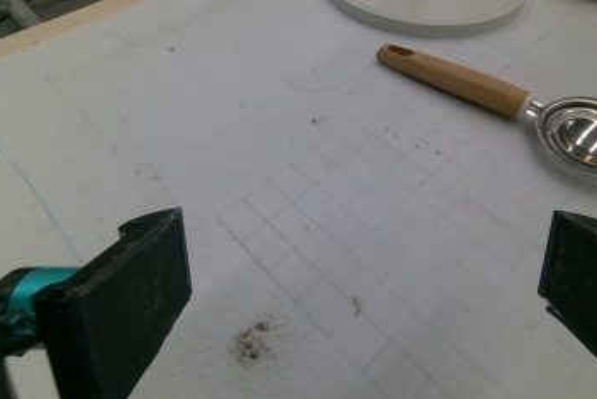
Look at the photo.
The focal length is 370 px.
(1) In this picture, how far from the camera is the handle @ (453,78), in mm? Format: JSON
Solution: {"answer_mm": 270}
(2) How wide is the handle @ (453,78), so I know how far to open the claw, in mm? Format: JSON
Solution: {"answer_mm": 20}
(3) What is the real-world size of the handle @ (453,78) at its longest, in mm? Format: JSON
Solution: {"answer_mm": 114}
